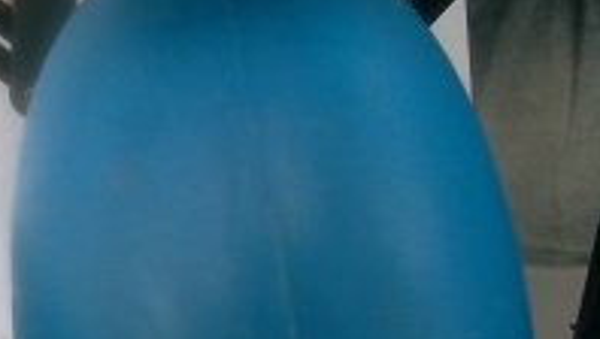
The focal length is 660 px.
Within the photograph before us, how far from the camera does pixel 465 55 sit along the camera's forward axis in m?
0.286

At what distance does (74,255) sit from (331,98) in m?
0.031

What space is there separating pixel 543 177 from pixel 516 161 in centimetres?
1.8

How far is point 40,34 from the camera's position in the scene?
10.8cm

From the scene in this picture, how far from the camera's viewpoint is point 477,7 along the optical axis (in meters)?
0.452

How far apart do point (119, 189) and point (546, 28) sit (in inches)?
16.17

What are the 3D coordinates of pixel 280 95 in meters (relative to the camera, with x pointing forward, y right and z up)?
(0.070, -0.002, 0.008)

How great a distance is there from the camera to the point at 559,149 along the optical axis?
41.9 cm

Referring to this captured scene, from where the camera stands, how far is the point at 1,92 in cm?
25.4

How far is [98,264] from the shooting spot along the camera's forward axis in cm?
6.4

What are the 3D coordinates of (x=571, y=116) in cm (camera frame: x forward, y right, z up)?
(41.8, 15.5, 3.0)

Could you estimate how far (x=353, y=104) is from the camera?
0.071 metres

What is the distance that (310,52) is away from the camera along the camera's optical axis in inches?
2.86

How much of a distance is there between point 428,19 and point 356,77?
62 millimetres

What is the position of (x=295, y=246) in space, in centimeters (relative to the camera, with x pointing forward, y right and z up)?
(6.7, -0.1, -0.8)

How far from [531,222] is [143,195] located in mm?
401

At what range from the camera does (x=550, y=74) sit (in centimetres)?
42.3
